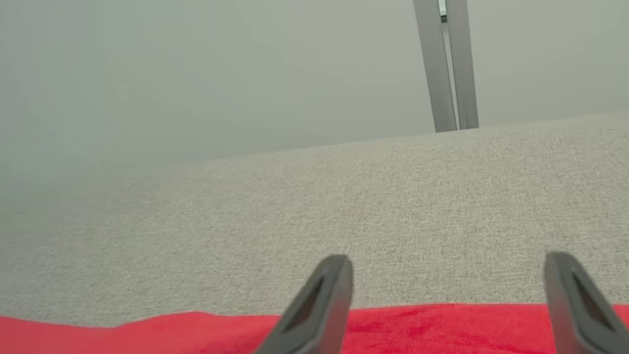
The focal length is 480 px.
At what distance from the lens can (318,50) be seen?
2.606 feet

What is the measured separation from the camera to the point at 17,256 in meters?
0.473

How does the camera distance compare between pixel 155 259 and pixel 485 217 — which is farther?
pixel 155 259

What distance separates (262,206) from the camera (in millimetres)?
423

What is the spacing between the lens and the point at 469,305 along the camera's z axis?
22.8 centimetres

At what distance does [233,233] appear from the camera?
0.394 metres

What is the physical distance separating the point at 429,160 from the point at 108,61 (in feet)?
2.186

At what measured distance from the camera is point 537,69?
0.708m

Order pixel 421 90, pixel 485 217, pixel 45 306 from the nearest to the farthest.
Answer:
pixel 485 217 < pixel 45 306 < pixel 421 90

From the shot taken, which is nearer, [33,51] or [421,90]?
[421,90]

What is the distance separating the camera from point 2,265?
1.534ft

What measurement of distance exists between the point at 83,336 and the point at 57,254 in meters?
0.175

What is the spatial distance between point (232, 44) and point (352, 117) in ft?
0.707

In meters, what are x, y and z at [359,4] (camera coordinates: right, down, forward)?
(0.069, -0.255, 0.747)

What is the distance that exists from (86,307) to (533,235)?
0.305 metres

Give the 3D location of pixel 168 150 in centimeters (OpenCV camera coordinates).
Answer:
(-25.4, -4.5, 96.0)

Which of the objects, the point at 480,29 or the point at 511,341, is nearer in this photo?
the point at 511,341

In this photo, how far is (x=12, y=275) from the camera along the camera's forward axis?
444mm

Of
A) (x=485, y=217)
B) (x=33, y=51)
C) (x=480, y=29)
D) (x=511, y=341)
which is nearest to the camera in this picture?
(x=511, y=341)

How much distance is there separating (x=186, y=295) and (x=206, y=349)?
0.313ft

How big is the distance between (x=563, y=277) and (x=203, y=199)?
1.343 ft

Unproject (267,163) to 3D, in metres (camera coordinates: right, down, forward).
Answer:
(-0.046, -0.013, 0.529)

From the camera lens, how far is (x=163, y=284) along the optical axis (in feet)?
1.180
